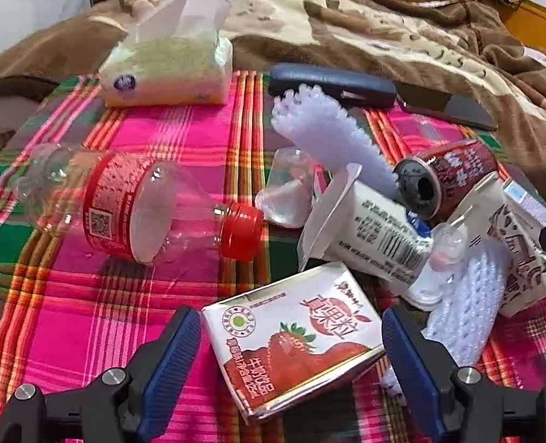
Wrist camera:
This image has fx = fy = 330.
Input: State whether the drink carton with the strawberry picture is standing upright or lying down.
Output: The strawberry drink carton is lying down on its side.
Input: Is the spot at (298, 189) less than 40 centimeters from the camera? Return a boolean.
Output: True
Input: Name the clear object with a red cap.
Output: It is a transparent plastic drink bottle.
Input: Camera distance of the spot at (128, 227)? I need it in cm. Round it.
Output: 15
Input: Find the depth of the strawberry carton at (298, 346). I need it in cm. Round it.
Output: 13
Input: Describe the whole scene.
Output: A black gripper reaches toward assorted packaging and rubbish spread on a bright pink plaid cloth, including a plastic bottle, drink cartons, a dark red can and pale foam netting. A pack of tissues and some dark objects lie farther back, in front of a brown and cream patterned blanket.
